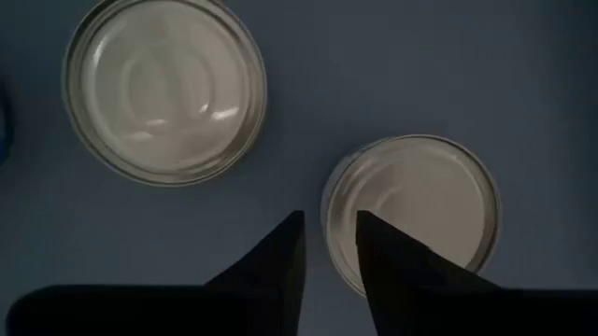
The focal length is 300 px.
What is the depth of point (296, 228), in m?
0.086
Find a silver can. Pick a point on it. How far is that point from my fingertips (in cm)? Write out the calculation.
Where the fingertips would meet: at (331, 222), depth ≈ 10.9 cm
Silver can: at (164, 91), depth ≈ 13.4 cm
Ahead = object depth − fingertip depth = 13.4 − 10.9 = 2.5 cm
Right of the fingertips ≈ -7.1 cm
Down from the fingertips ≈ -5.3 cm
Straight-line distance = √(ahead² + right² + down²) = √(2.5² + (-7.1)² + (-5.3)²) = 9.2 cm
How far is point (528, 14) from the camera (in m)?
0.166
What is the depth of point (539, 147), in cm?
17.5
